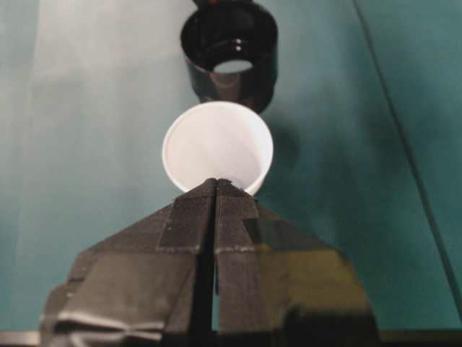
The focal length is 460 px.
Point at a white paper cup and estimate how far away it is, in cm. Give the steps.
Pixel: (219, 140)
Endpoints: (163, 144), (273, 149)
Apparent size = sqrt((273 - 163)**2 + (149 - 144)**2) = 110 px
True size ~ 7.9 cm
Depth = focal length * true size / apparent size = 460 * 7.9 / 110 = 33.0 cm
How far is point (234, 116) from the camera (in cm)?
34.1
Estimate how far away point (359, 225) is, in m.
0.36
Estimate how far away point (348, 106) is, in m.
0.41
